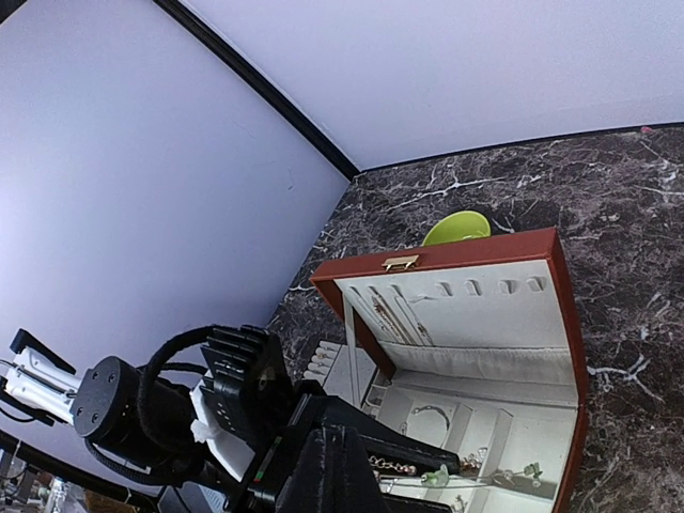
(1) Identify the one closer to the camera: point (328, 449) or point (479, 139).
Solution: point (328, 449)
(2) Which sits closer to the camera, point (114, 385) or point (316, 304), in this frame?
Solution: point (114, 385)
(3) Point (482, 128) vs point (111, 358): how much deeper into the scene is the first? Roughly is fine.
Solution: around 17 in
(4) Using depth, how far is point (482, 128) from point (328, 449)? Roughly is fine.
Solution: around 27 in
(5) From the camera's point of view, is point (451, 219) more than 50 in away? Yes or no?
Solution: no
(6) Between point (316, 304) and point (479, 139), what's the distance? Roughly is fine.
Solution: around 18 in
